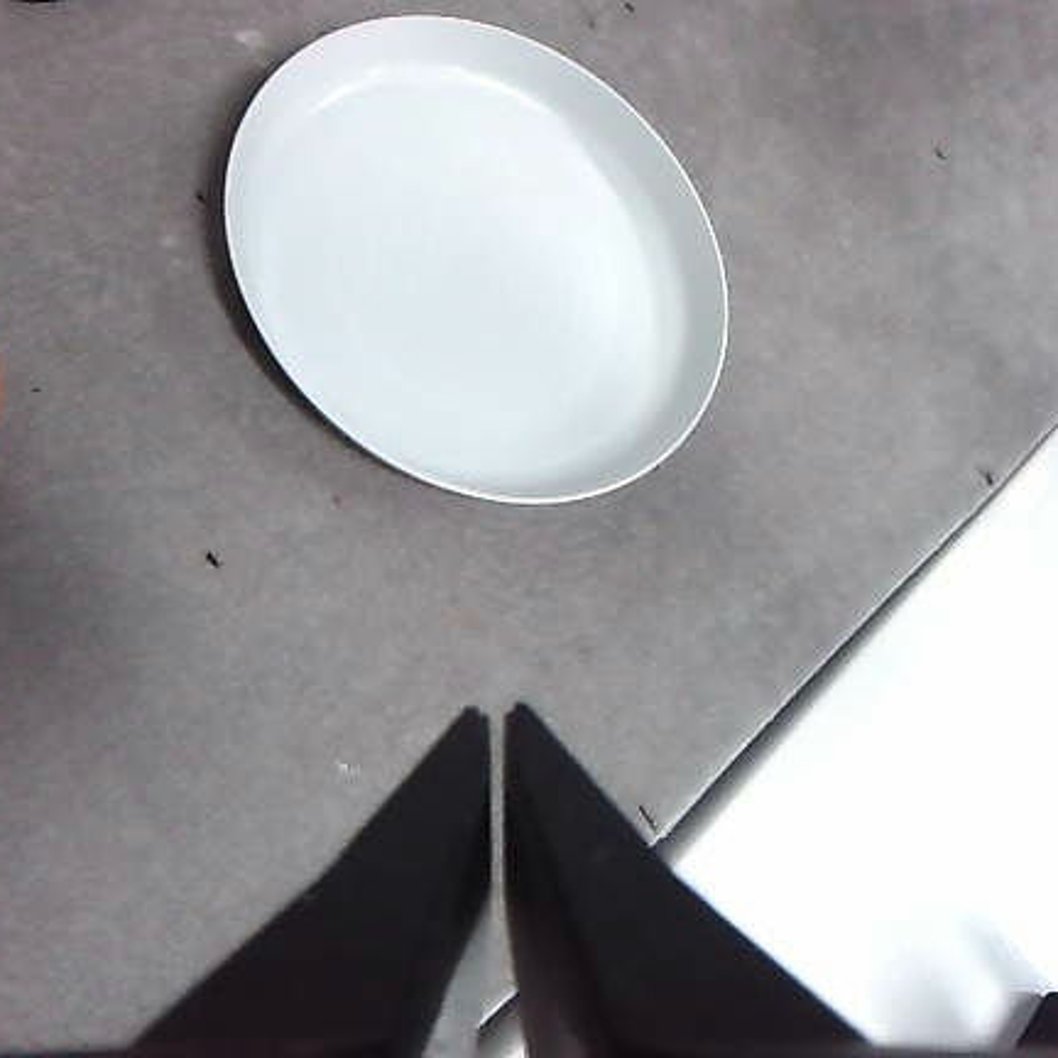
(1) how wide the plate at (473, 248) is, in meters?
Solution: About 0.189 m.
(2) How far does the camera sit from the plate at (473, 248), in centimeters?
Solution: It's about 40.0 cm away.
